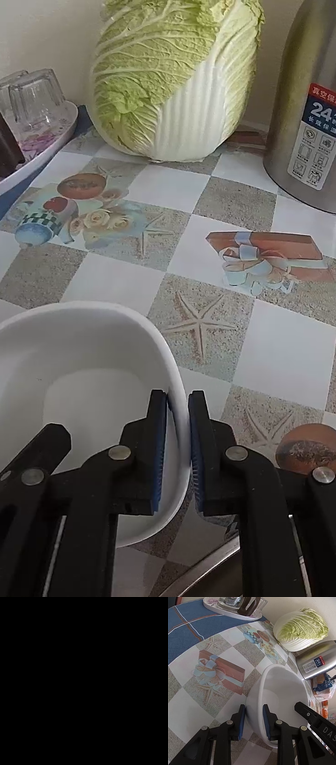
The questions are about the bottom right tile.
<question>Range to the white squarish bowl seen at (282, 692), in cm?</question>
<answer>~15.4 cm</answer>
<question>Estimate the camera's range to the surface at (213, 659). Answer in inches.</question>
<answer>~5.1 in</answer>
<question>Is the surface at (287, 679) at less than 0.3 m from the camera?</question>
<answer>Yes</answer>
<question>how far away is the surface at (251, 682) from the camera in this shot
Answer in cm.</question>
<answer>~15.6 cm</answer>
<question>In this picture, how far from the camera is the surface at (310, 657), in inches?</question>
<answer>~10.3 in</answer>
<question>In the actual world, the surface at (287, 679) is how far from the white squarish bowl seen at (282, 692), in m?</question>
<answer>~0.035 m</answer>
